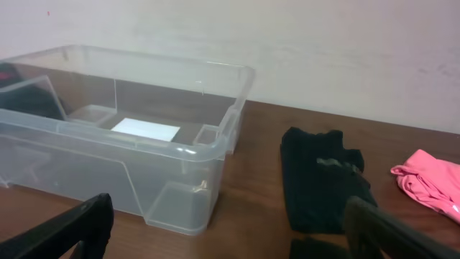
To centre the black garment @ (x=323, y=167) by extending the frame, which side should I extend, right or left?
Right.

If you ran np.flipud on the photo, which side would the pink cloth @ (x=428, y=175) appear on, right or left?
Right.

